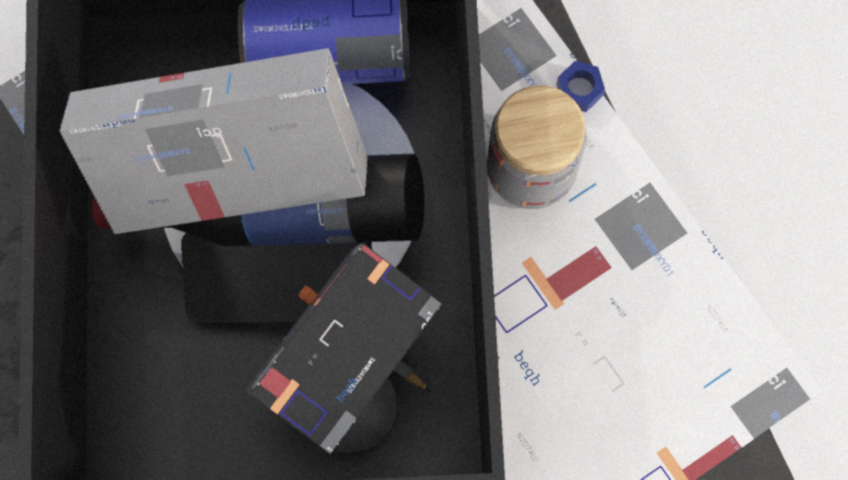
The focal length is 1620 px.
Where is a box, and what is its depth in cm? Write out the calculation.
Location: (344, 347)
Endpoints: (288, 422), (400, 271)
Apparent size = sqrt((400 - 288)^2 + (422 - 271)^2) = 188 px
Physical size ≈ 12.0 cm
Distance from the camera = focal length * physical size / apparent size = 1620 * 12.0 / 188 = 103.4 cm
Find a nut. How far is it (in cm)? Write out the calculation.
Location: (589, 76)
Endpoints: (568, 68), (599, 99)
Apparent size = sqrt((599 - 568)^2 + (99 - 68)^2) = 44 px
Physical size ≈ 3.4 cm
Distance from the camera = focal length * physical size / apparent size = 1620 * 3.4 / 44 = 125.2 cm
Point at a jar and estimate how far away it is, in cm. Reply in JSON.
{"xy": [536, 147], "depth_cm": 113.3}
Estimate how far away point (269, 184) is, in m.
1.066
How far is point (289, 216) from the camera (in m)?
1.102
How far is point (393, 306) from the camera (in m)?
1.044
